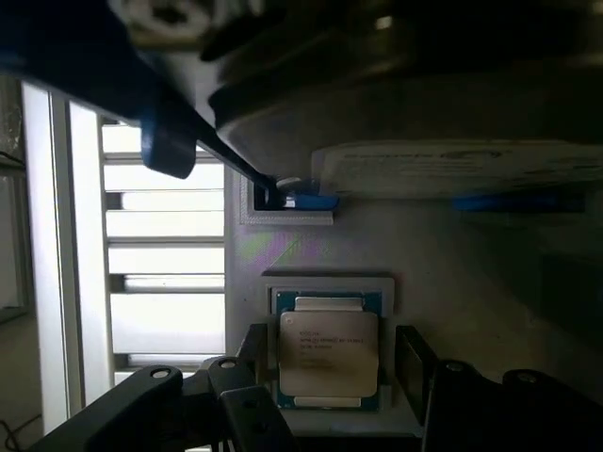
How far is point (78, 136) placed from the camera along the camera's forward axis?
0.177 m

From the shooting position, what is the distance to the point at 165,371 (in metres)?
0.100

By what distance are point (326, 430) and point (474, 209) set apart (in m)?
0.121

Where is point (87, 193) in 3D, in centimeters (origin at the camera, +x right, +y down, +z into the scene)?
(-10.3, -1.8, 17.8)

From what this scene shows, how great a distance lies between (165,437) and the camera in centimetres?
9.1

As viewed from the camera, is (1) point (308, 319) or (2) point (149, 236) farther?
(2) point (149, 236)

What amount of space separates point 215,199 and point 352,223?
0.213ft

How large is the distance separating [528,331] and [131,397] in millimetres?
164

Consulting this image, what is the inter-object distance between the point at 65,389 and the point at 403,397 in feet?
0.541

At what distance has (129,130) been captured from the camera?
0.175 metres

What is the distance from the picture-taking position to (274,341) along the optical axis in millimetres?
164

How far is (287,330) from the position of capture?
0.157m

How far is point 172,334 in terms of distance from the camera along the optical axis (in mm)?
181

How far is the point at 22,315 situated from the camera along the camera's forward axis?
946mm

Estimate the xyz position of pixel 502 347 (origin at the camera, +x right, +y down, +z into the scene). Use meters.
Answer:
(0.092, 0.053, 0.168)

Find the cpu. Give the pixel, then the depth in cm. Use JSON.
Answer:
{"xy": [329, 353], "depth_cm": 15.7}
